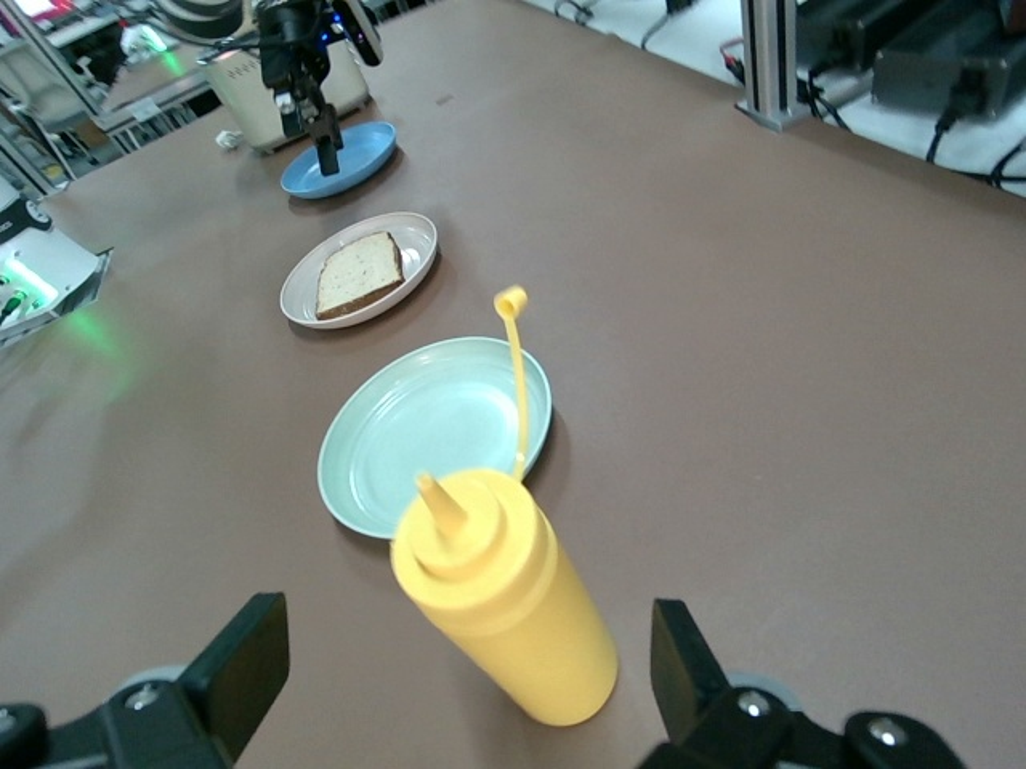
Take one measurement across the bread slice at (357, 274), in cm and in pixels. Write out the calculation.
Actual size ≈ 10.5 cm
Opposite edges: (318, 294), (400, 253)
Apparent size = √((400 − 318)² + (294 − 253)²) = 92 px
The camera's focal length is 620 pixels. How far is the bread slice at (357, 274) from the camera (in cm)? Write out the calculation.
Distance from the camera = focal length × actual size / apparent size = 620 × 10.5 / 92 = 70.8 cm
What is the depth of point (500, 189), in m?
0.776
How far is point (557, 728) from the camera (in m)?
0.338
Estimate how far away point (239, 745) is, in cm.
12.4
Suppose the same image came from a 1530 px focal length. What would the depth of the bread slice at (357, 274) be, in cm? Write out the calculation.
Distance from the camera = focal length × actual size / apparent size = 1530 × 10.5 / 92 = 174.6 cm
